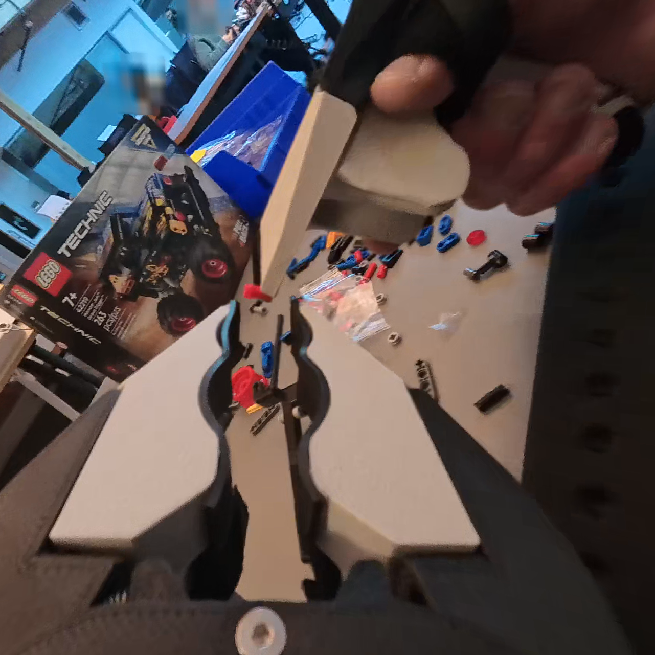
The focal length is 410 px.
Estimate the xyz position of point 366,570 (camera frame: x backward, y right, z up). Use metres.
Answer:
(-0.058, 0.005, -0.035)

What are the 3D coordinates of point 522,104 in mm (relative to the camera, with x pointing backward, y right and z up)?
(-167, 68, 80)

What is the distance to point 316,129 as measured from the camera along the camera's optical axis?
14.0 cm

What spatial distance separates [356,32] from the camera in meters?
0.136

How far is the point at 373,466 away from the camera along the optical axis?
7.6 centimetres

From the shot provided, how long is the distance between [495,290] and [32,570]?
245 millimetres

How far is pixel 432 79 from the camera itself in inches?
5.61

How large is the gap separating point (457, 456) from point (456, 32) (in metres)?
0.130

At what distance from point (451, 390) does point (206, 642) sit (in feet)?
0.654

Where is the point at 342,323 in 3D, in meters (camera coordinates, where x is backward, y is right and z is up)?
(-0.315, 0.008, 0.001)

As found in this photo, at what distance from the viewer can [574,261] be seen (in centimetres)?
20.6

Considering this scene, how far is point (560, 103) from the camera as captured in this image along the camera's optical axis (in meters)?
0.167

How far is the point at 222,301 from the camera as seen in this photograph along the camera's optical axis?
0.465m

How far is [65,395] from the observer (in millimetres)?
1300

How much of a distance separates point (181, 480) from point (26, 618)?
2.8 cm

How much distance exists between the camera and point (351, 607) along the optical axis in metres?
0.051
